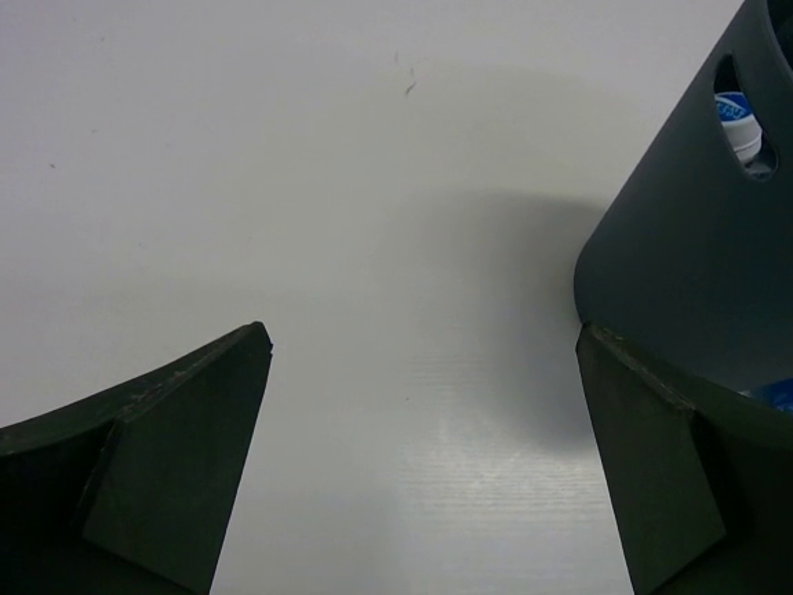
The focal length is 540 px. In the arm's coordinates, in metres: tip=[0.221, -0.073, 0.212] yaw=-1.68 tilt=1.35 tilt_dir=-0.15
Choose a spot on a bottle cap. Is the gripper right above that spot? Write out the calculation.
Bottle cap: at (738, 130)
Going straight down, the gripper lands at: (376, 455)
Error right in the image ≈ 0.138 m
Error up in the image ≈ 0.107 m
Image right, in the arm's axes = (cos(yaw), sin(yaw)) = (cos(-1.68), sin(-1.68)) = (-0.109, -0.994)
Image up, in the arm's axes = (-sin(yaw), cos(yaw)) = (0.994, -0.109)
Move = error right × image right + error up × image up = 0.138 × (-0.109, -0.994) + 0.107 × (0.994, -0.109) = (0.091, -0.149) m
Goal = tip + move = (0.221, -0.073) + (0.091, -0.149) = (0.312, -0.222) m
Distance to move = √(0.091² + (-0.149)²) = 0.175 m
Lined up (within 0.02 m)? 0.175 ≥ 0.02, so no
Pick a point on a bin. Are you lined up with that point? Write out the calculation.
Bin: at (745, 227)
Going straight down, the gripper lands at: (376, 455)
Error right in the image ≈ 0.142 m
Error up in the image ≈ 0.068 m
Image right, in the arm's axes = (cos(yaw), sin(yaw)) = (cos(-1.68), sin(-1.68)) = (-0.109, -0.994)
Image up, in the arm's axes = (-sin(yaw), cos(yaw)) = (0.994, -0.109)
Move = error right × image right + error up × image up = 0.142 × (-0.109, -0.994) + 0.068 × (0.994, -0.109) = (0.052, -0.149) m
Goal = tip + move = (0.221, -0.073) + (0.052, -0.149) = (0.273, -0.222) m
Distance to move = √(0.052² + (-0.149)²) = 0.158 m
Lined up (within 0.02 m)? 0.158 ≥ 0.02, so no
